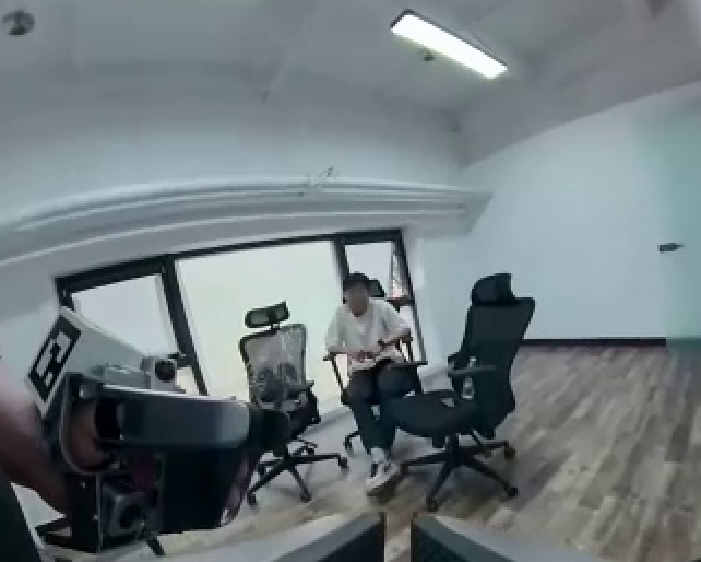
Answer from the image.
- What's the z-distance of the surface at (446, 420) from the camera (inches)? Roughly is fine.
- Around 55 inches.
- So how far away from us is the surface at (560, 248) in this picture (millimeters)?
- 3413 millimeters.
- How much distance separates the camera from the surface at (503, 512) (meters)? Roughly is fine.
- It's 1.18 meters away.
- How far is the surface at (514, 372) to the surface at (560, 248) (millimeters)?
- I get 1594 millimeters.
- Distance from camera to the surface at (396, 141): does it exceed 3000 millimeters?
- Yes.
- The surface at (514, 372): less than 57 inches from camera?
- No.
